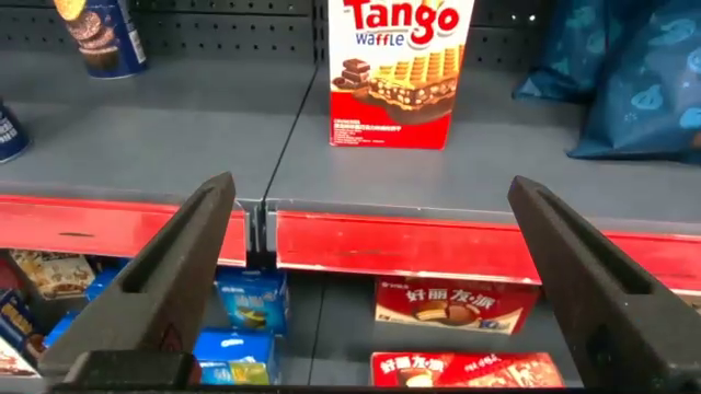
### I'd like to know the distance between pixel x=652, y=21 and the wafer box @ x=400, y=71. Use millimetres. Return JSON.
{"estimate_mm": 216}

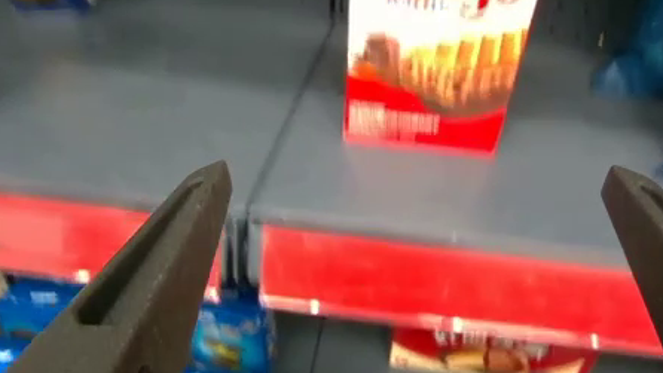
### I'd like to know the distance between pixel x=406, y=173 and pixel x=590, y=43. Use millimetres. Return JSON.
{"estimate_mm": 326}

